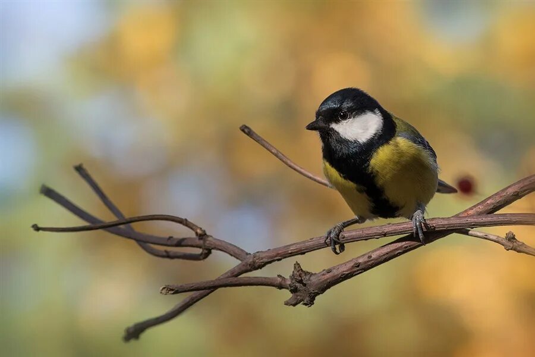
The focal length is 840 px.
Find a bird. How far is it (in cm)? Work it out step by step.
Pixel: (375, 162)
Endpoints: (331, 94), (425, 242)
Span in the image = √((425 − 331)² + (242 − 94)²) = 175 px
Actual span ≈ 7.2 cm
Distance = focal length × actual span ÷ span in the image = 840 × 7.2 ÷ 175 = 34.6 cm
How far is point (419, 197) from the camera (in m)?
0.35
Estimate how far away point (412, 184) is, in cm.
34.4
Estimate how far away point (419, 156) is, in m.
0.35
